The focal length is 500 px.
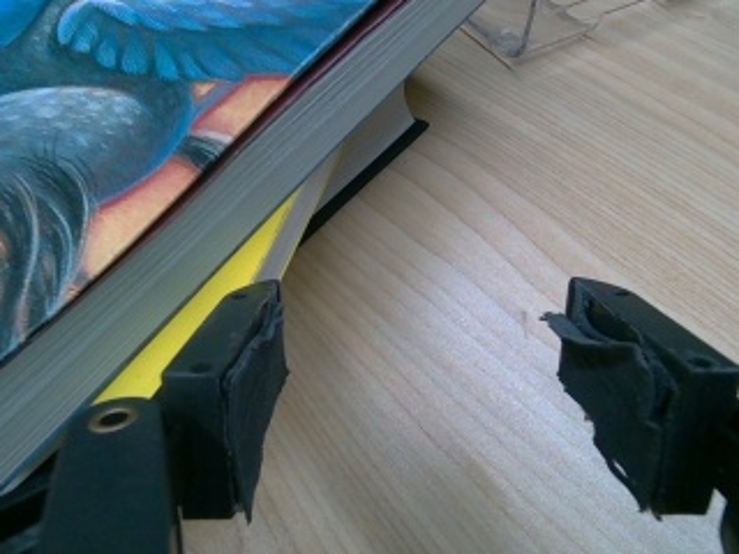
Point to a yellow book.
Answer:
(204, 312)

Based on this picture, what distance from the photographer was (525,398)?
14.0cm

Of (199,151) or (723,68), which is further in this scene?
(723,68)

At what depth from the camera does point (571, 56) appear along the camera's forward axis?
0.747 feet

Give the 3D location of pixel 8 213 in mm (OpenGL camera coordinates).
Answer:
(-61, 11, -86)

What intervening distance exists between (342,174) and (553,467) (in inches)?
4.56

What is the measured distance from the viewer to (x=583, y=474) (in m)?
0.128

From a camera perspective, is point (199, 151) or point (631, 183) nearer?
point (199, 151)

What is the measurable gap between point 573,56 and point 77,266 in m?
0.227

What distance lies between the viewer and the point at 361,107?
0.392 ft

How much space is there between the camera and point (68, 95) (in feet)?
0.338

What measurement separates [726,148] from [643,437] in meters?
0.171

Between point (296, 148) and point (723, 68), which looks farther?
point (723, 68)

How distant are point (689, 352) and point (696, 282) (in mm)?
108

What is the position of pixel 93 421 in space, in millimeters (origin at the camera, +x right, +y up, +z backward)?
(-36, -19, -65)

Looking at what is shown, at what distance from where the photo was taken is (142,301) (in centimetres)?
8.7

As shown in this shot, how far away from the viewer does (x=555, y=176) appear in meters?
0.186

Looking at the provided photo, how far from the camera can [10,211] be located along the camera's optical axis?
0.086 meters
